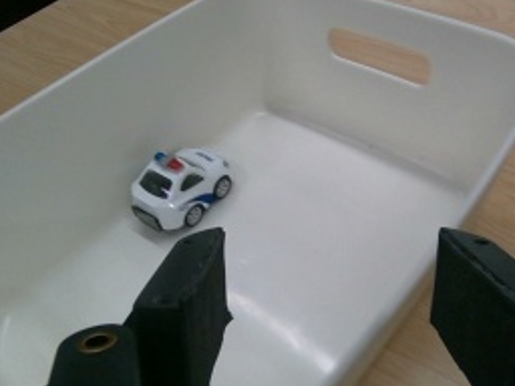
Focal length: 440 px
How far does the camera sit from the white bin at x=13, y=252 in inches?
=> 9.4 inches.
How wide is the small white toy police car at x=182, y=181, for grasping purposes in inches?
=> 1.7 inches.
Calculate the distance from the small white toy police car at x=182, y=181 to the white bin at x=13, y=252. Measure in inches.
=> 3.9 inches.
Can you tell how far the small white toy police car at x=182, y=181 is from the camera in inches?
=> 10.1 inches.
